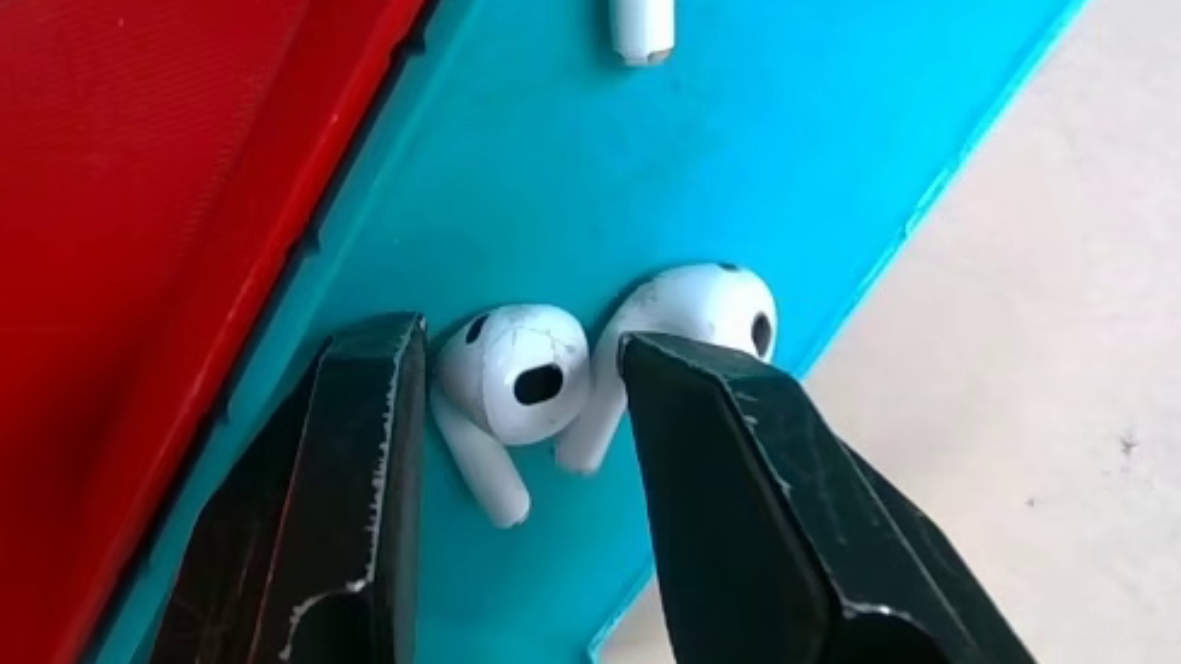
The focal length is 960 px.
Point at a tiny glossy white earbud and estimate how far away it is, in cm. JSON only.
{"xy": [508, 387], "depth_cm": 10.4}
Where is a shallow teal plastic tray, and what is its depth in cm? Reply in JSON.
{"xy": [863, 25], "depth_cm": 10.6}
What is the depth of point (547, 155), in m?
0.103
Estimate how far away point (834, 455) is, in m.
0.072
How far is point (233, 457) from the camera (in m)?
0.084
